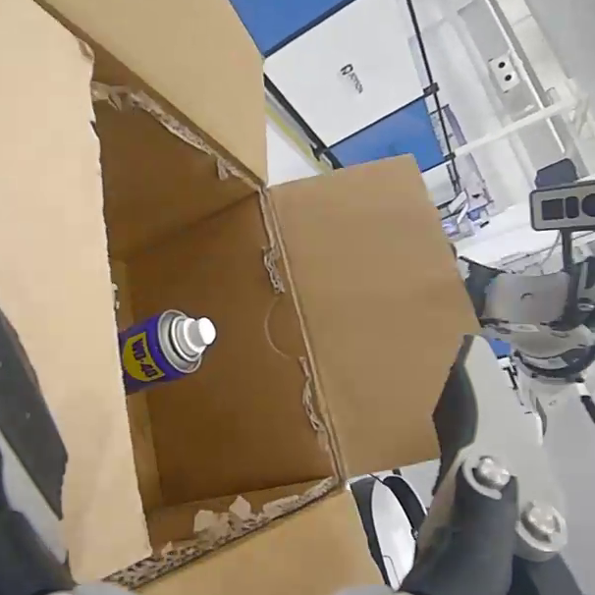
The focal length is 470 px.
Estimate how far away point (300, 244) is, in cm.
36.5
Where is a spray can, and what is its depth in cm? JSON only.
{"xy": [167, 355], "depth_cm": 30.0}
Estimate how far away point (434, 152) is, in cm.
456.0
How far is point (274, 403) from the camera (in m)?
0.343
